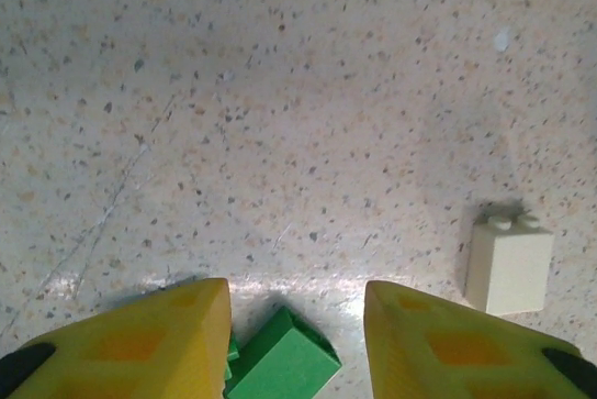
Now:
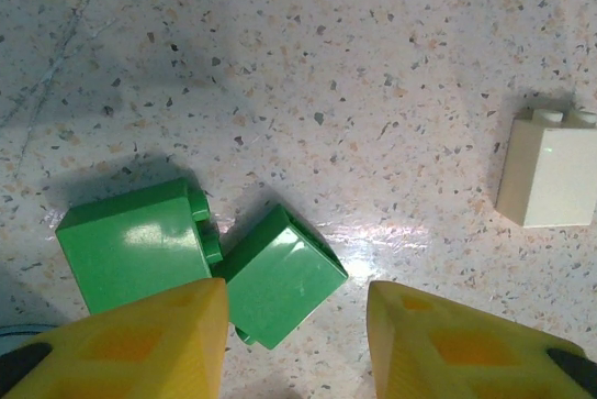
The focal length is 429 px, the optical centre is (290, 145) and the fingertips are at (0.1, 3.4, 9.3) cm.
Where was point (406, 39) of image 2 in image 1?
[380, 170]
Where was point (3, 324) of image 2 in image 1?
out of view
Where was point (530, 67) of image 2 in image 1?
[483, 183]
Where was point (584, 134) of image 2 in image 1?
[529, 238]
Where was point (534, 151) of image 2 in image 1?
[490, 250]
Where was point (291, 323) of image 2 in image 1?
out of view
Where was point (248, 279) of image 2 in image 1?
[260, 373]
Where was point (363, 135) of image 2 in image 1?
[350, 247]
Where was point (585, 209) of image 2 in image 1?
[538, 295]
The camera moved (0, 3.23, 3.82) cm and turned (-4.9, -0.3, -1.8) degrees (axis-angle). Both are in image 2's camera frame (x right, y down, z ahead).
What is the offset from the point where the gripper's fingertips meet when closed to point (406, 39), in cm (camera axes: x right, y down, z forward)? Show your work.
Same point in image 1: (380, 170)
Lens distortion: small
Corrected for the turn = (380, 170) rotated by (4.9, 0.3, 1.8) degrees = (382, 136)
Shift in y = 136 - 39 = 97 px
Pixels from centre = 136 - 145 = -9 px
Depth = (focal length × move down - pixels from centre × move ahead) / shift = (429 × 3.23 - (-9) × 3.82) / 97 = (1385.67 - (-34.38)) / 97 = 1420.05 / 97 = 14.6 cm
Right of the camera = (x - centre x) × depth / focal length = (406 - 290) × 14.6 / 429 = 3.9 cm
Down from the camera = (y - centre y) × depth / focal length = (39 - 145) × 14.6 / 429 = -3.6 cm
Offset = (right, down, depth) - fingertips = (3.9, -3.6, 14.6) - (0.1, 3.4, 9.3) = (3.8, -7.0, 5.3) cm
Between the fingers? no
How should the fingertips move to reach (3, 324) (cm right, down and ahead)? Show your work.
Same point in image 1: out of view, so can't triangulate
Depth ≈ 14.0 cm
Right of the camera = (x - centre x) × depth / focal length = (3 - 290) × 14.0 / 429 = -9.4 cm
Down from the camera = (y - centre y) × depth / focal length = (324 - 145) × 14.0 / 429 = 5.8 cm
Offset = (right, down, depth) - fingertips = (-9.4, 5.8, 14.0) - (0.1, 3.4, 9.3) = (-9.5, 2.4, 4.7) cm
Between the fingers? no
